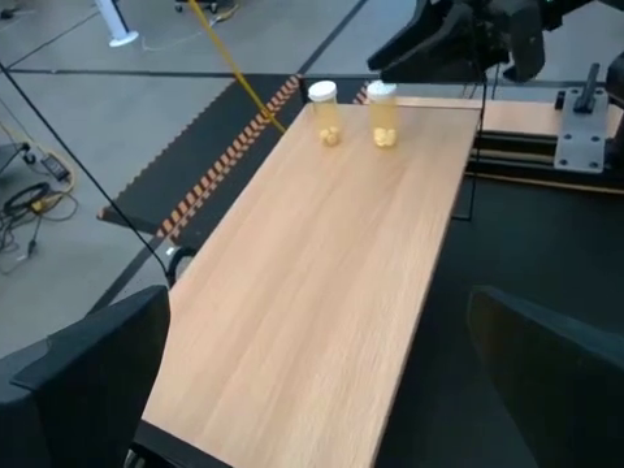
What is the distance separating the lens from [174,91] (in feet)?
9.91

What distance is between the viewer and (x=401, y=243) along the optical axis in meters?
0.34

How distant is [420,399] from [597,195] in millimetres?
336

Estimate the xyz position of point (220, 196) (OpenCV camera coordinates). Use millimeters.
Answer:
(-452, -182, 2043)

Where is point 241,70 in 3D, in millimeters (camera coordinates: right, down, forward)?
(-516, -1181, 3019)

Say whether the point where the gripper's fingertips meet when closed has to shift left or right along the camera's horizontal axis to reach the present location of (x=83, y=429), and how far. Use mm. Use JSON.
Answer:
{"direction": "left", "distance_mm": 39}

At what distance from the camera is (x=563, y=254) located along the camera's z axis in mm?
481

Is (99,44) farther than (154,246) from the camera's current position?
Yes

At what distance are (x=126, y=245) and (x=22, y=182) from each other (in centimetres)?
114.9

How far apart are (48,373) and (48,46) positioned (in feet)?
18.50

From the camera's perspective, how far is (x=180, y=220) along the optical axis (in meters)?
1.97

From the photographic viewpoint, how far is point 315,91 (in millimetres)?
407

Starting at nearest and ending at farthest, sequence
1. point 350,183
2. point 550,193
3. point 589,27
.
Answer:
point 350,183 < point 550,193 < point 589,27

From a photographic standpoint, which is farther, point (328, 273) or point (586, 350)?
point (328, 273)

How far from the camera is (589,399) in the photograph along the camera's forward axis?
73 millimetres

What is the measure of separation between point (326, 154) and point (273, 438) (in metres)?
0.28

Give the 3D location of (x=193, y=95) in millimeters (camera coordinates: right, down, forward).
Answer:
(-839, -975, 2908)

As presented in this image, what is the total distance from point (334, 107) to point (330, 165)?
5.9cm

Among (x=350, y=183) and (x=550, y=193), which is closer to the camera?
(x=350, y=183)

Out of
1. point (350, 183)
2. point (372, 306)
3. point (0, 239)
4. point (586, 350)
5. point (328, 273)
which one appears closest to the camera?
point (586, 350)

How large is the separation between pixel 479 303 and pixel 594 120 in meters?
0.61

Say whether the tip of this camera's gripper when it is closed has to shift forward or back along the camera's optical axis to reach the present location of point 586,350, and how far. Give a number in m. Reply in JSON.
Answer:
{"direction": "back", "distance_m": 0.036}

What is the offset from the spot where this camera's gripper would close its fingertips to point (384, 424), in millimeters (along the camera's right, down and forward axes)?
(41, 91, 137)

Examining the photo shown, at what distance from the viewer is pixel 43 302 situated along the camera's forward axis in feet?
5.88

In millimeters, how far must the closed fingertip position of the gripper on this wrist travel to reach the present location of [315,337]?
190

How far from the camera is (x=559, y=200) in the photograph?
0.53 meters

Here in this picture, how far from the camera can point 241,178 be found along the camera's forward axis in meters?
2.12
